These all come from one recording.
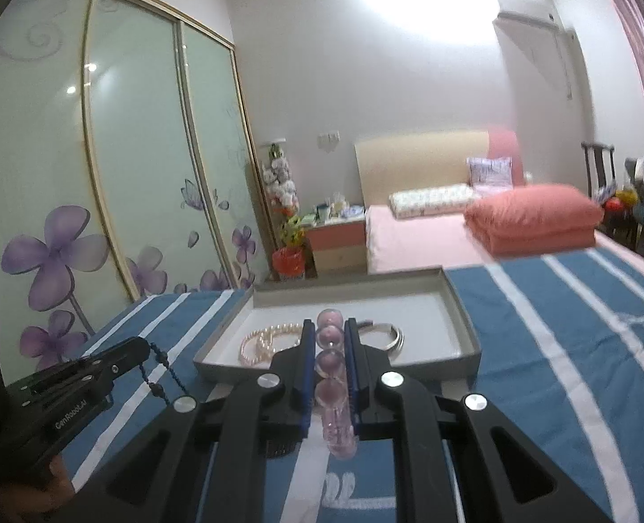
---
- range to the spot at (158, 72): 107 cm.
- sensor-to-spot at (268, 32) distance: 180 cm.
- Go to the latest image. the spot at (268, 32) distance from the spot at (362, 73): 98 cm.
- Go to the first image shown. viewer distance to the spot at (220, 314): 47 cm.
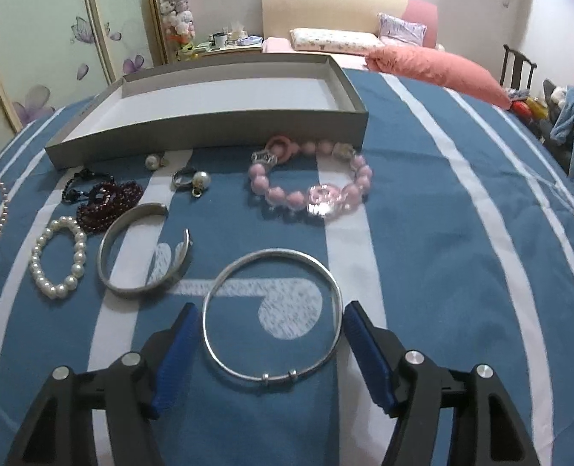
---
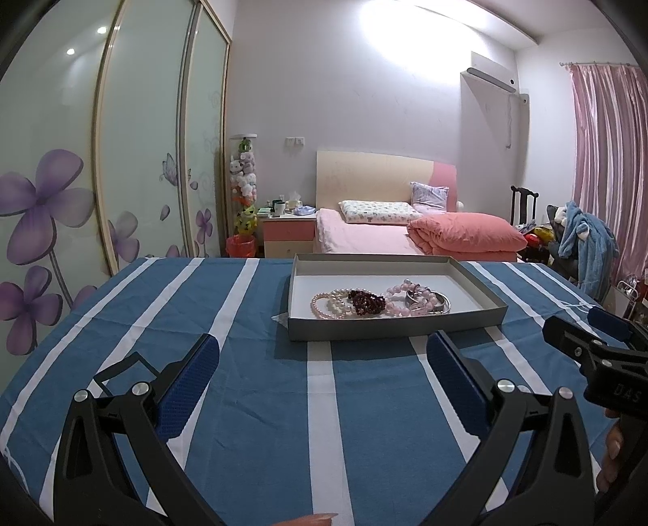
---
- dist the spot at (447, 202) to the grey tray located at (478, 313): 241 cm.
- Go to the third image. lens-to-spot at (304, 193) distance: 229 cm.
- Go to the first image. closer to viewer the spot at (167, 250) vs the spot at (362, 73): The spot at (167, 250).
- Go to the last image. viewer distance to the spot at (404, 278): 46 cm.
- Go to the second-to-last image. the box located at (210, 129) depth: 19 cm.
